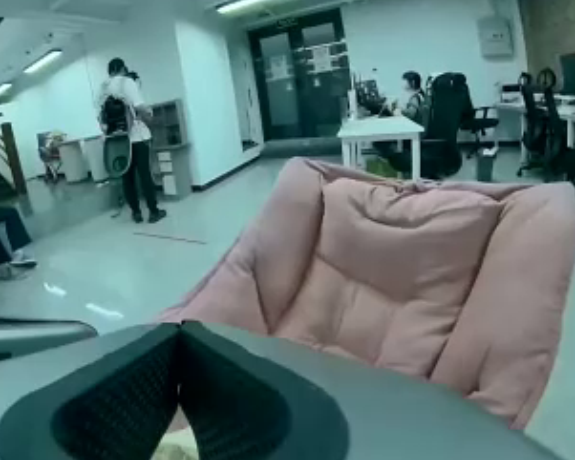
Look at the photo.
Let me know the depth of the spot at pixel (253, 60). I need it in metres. 5.009 m
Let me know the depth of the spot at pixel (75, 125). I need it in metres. 3.779 m
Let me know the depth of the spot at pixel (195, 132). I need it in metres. 3.468 m
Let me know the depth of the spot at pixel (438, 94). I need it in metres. 2.443 m
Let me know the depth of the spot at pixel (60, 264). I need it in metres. 1.964 m
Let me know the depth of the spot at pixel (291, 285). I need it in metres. 0.700 m
